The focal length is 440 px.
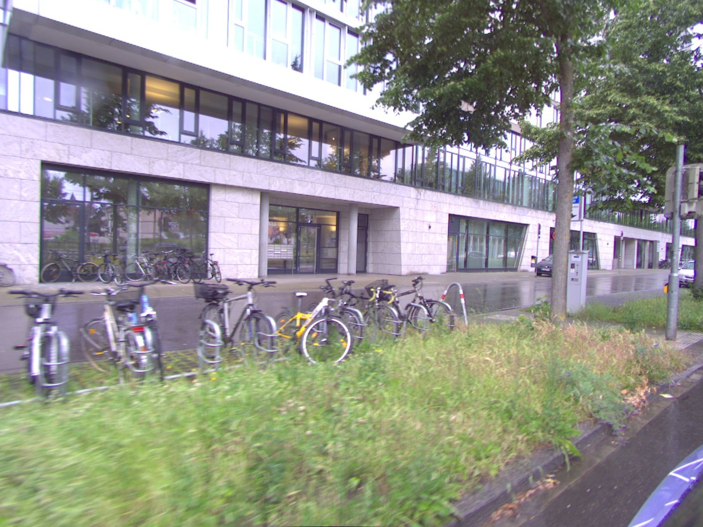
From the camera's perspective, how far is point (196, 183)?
16516mm

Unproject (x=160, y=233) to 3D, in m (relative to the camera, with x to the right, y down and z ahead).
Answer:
(-10.33, -1.55, 23.10)

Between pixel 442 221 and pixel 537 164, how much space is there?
1290 centimetres

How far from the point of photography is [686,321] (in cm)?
974

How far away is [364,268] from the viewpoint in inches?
1009

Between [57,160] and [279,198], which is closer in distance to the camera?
[57,160]

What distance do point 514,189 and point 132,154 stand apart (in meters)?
26.3

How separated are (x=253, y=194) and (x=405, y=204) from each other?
30.2 ft

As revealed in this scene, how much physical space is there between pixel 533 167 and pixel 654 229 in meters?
51.8

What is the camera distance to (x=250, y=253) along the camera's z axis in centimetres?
1796

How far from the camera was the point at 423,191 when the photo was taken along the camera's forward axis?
980 inches

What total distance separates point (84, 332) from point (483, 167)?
2824 cm

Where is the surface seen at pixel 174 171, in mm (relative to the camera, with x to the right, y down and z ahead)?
(-6375, -3184, 15422)

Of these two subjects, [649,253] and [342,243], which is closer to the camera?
[342,243]

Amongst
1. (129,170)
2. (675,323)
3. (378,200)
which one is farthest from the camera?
(378,200)

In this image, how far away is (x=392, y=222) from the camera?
2410 centimetres

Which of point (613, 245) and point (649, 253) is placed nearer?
point (613, 245)

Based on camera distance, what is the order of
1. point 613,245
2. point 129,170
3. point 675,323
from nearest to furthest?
point 675,323 → point 129,170 → point 613,245

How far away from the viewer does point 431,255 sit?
25.6m

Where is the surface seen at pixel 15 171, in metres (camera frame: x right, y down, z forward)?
(-9.81, -2.59, 12.29)

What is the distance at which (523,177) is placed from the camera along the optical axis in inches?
1304

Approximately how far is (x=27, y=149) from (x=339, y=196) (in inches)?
482

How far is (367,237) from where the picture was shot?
25327 millimetres
